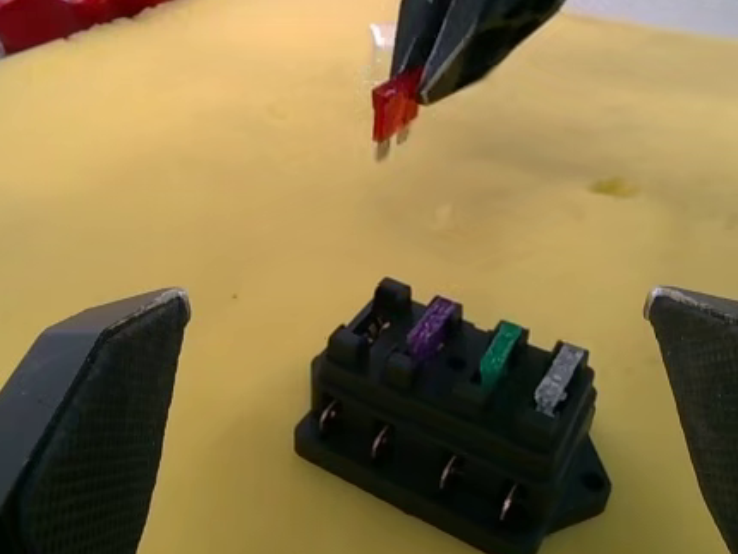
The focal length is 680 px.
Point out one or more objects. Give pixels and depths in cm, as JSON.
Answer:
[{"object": "red fuse", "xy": [392, 110], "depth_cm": 15.3}, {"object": "fuse box", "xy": [455, 421], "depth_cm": 16.0}]

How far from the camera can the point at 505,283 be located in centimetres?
23.7

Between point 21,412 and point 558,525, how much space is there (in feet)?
0.430

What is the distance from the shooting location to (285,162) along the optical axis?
0.304 m

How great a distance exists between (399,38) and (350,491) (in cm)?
11.0

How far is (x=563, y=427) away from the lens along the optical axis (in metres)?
0.153

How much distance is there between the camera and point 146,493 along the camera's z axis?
83mm

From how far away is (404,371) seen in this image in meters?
0.165

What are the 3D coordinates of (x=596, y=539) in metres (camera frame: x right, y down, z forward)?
(0.053, 0.061, 0.161)

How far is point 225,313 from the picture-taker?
8.68 inches

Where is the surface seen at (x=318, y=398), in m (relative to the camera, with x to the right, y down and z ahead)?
(-0.013, 0.032, 0.181)

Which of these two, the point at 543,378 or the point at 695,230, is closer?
the point at 543,378

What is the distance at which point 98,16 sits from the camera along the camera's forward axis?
448 mm

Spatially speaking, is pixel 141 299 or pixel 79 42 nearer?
pixel 141 299

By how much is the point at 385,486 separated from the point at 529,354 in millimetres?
48

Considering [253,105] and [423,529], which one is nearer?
[423,529]

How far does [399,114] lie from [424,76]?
0.010 metres

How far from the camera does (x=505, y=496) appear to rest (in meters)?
0.160
